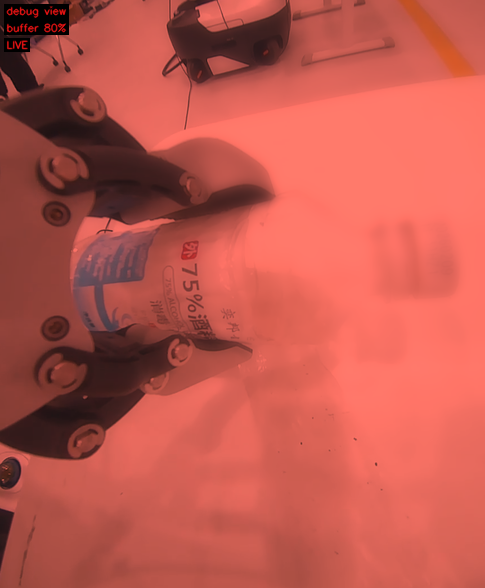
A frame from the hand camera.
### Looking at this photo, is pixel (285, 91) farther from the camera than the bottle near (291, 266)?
Yes.

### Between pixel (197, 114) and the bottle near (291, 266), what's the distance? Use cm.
Estimated: 166.7 cm.

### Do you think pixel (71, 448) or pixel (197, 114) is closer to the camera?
Should be pixel (71, 448).

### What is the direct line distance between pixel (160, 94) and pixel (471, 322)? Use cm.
My estimate is 206.3 cm.

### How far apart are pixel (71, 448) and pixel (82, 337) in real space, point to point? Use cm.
It comes to 2.9 cm.

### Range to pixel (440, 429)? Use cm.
It's roughly 11.8 cm from the lens.

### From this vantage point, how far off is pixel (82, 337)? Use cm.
Pixel (82, 337) sits about 6.5 cm away.

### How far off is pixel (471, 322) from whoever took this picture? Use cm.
13.1 cm.

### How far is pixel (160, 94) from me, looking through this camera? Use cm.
Somewhere near 160.3 cm.

